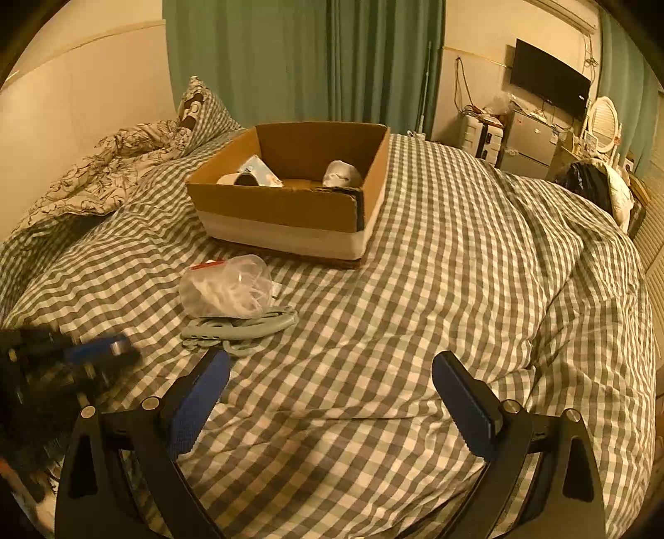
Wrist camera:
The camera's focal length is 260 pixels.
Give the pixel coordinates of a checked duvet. [457, 290]
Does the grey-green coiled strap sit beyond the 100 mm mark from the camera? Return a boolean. true
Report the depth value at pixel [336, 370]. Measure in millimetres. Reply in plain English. It's 208 mm away.
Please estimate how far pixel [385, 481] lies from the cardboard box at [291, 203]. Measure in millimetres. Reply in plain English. Roughly 246 mm.
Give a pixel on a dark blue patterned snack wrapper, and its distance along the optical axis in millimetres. I can't tell, because I don't see any dark blue patterned snack wrapper.
